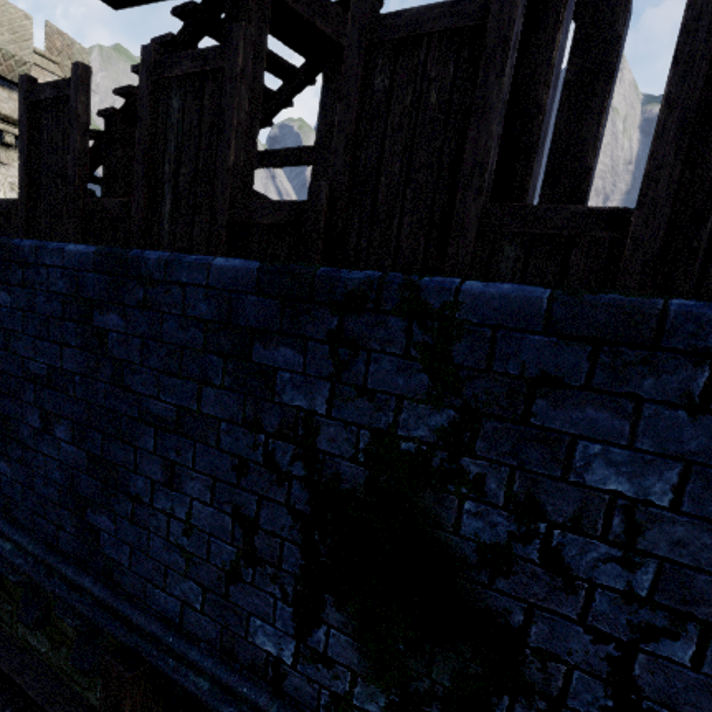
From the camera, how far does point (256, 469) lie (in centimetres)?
294

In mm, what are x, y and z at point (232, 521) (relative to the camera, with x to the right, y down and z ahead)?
(-753, 1004, 3037)

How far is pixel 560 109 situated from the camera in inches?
194

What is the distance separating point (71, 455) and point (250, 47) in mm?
3359

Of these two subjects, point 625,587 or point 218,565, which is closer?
point 625,587

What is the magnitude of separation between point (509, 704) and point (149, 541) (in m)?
2.45

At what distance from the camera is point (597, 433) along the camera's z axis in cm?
208

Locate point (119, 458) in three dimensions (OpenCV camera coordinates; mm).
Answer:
(-1684, 735, 3572)

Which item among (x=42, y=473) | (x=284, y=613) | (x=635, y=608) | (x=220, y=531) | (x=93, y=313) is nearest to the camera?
(x=635, y=608)

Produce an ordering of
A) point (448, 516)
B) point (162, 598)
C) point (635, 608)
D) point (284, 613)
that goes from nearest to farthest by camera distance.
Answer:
point (635, 608) < point (448, 516) < point (284, 613) < point (162, 598)

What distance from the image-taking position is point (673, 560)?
1.94 metres

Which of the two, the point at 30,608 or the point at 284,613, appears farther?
the point at 30,608

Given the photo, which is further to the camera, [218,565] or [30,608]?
[30,608]

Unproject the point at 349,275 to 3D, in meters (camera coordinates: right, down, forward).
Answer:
(-0.04, -0.37, 2.64)

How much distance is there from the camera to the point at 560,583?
2129mm

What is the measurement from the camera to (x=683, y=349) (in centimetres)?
196

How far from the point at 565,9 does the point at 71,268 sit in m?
3.62

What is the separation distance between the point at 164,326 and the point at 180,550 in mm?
1465

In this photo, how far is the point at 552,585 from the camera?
2144mm

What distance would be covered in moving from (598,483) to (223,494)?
6.67ft

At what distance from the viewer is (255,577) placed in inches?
116

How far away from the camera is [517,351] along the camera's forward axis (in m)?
2.23

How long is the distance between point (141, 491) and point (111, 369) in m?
0.88
